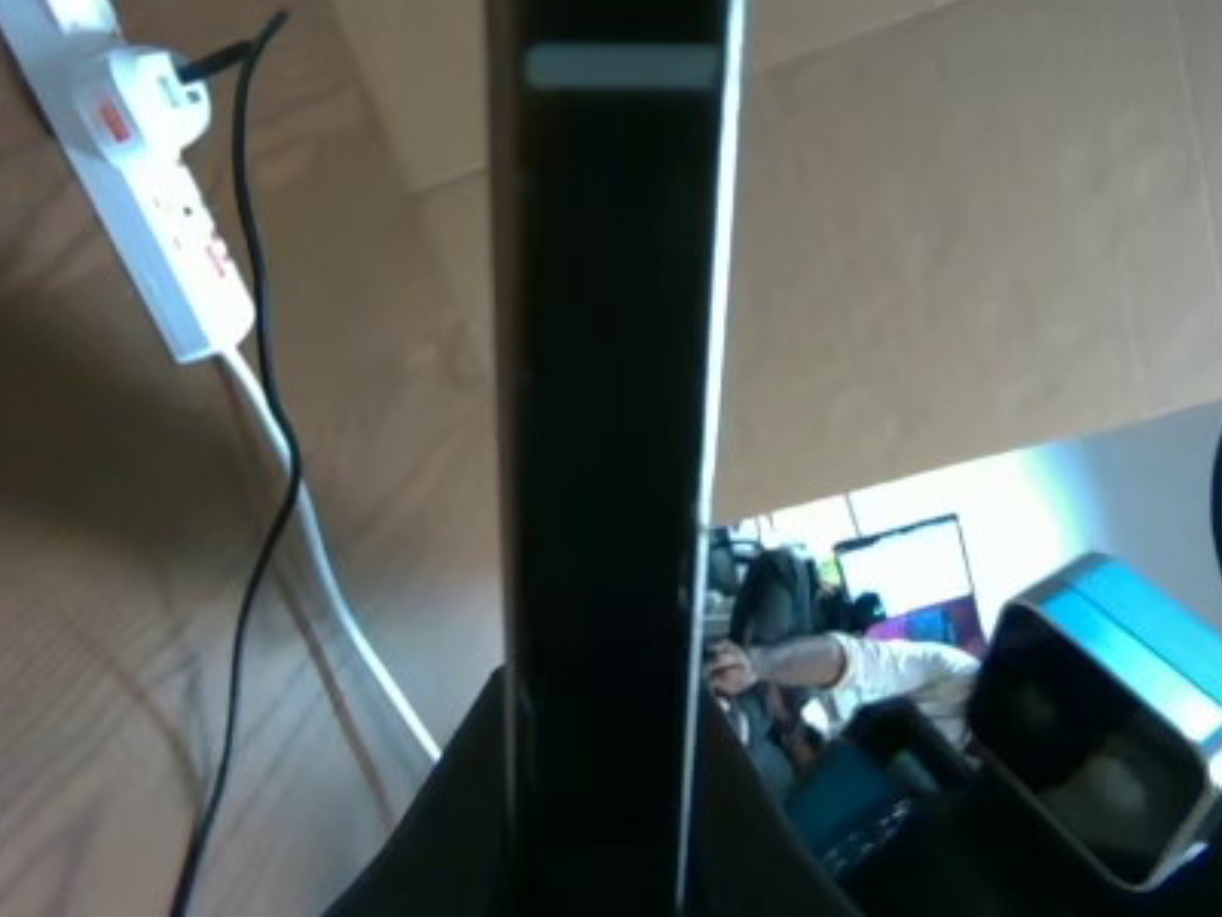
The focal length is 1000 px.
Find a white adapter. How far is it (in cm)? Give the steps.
Pixel: (126, 117)
Endpoints: (77, 171), (210, 101)
Span in pixels = sqrt((210 - 77)**2 + (171 - 101)**2) = 150 px
Actual span ~ 7.1 cm
Depth = focal length * actual span / span in pixels = 1000 * 7.1 / 150 = 47.3 cm
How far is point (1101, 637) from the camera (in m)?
0.173
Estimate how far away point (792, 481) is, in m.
0.974
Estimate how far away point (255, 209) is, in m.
0.640
